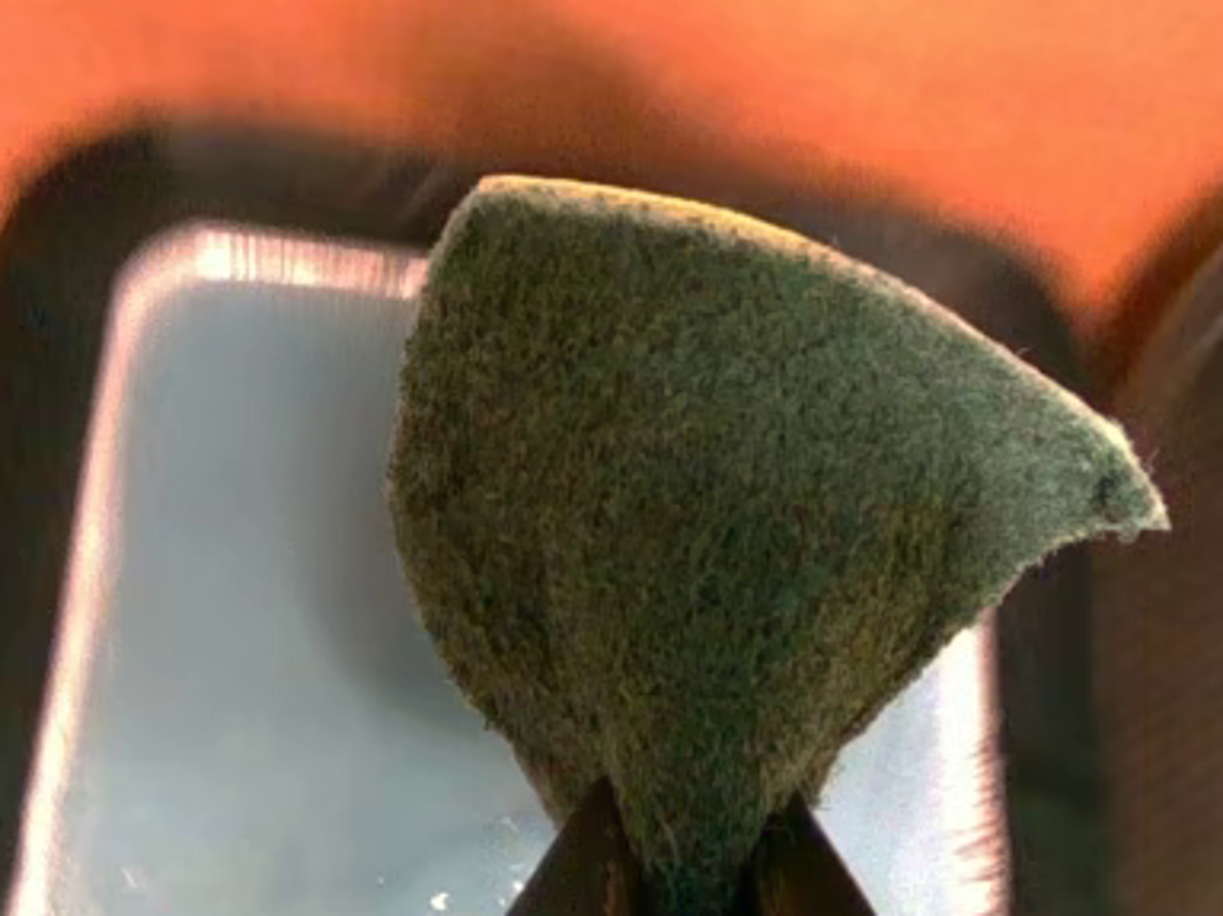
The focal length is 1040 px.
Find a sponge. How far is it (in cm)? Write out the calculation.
Position in the image: (736, 470)
Edge pixels: (449, 229), (893, 693)
Size in pixels = √((893 − 449)² + (693 − 229)²) = 642 px
Real size ≈ 5.6 cm
Depth = focal length × real size / size in pixels = 1040 × 5.6 / 642 = 9.1 cm
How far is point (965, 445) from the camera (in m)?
0.09
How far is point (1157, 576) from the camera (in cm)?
22.8
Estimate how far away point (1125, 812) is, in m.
0.21
